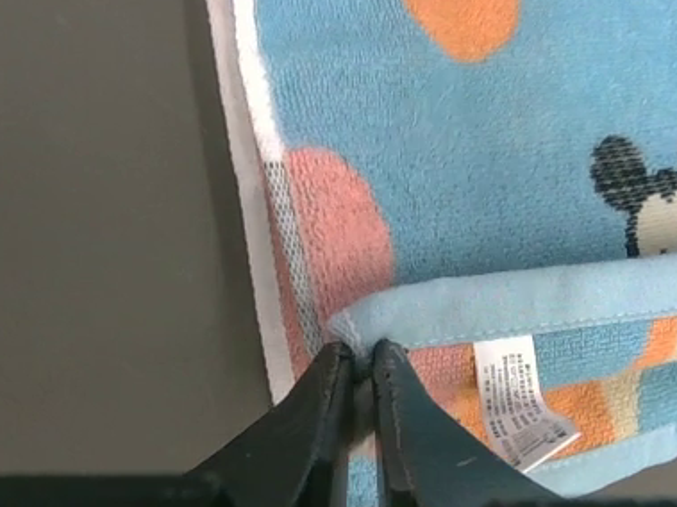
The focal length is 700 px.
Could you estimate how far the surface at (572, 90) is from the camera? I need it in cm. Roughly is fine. 21 centimetres
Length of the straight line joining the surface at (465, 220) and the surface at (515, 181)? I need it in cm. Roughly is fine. 2 centimetres
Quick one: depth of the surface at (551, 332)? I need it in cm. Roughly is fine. 17 centimetres
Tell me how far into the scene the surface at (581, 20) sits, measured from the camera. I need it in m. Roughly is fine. 0.21 metres
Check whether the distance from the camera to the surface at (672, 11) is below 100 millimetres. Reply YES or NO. NO
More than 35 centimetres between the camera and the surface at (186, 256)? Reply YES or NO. NO
